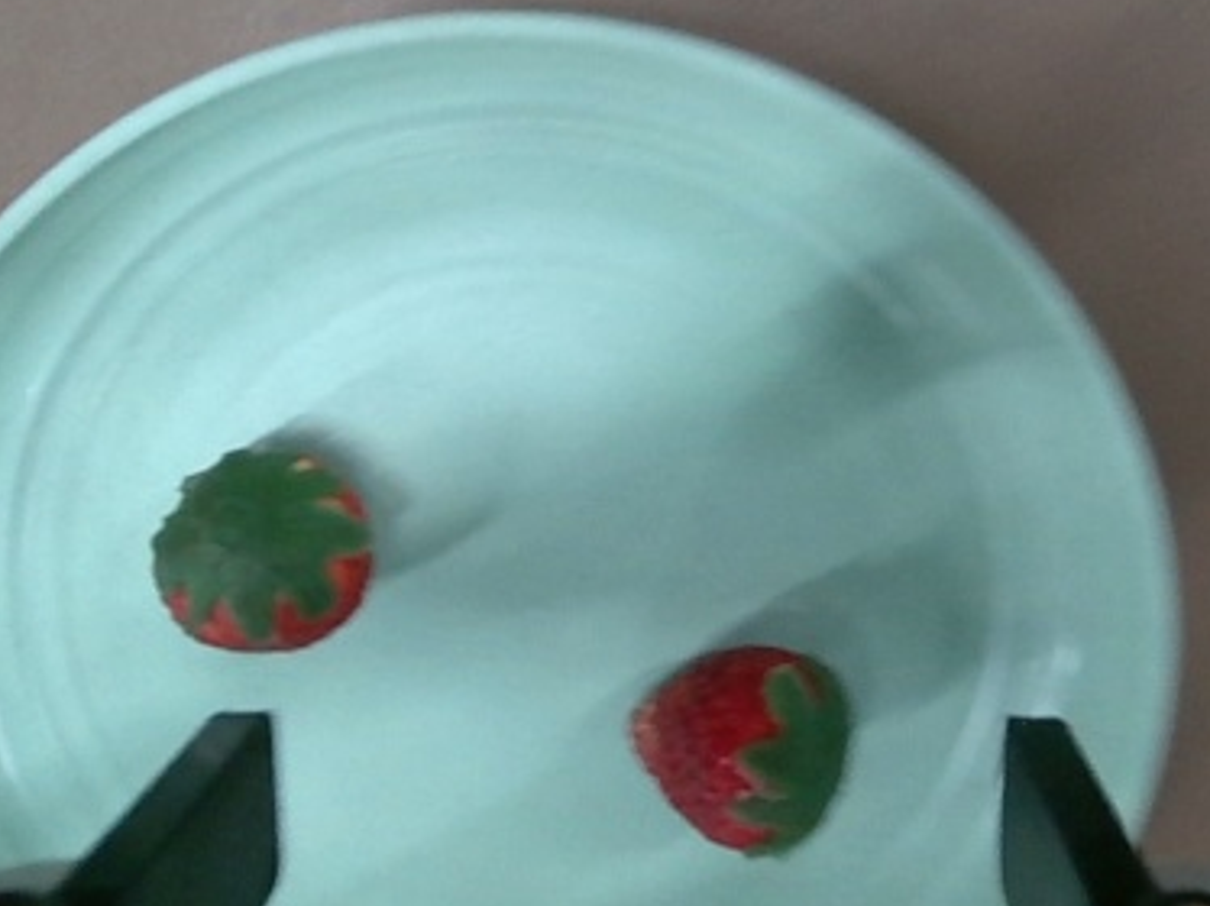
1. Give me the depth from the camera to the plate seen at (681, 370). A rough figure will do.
0.20 metres
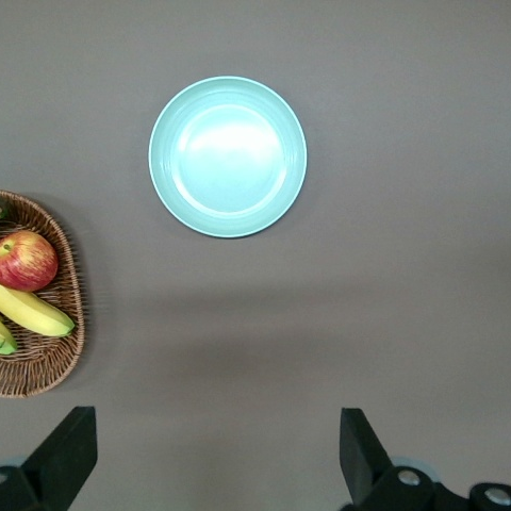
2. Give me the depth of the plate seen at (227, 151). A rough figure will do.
0.53 metres
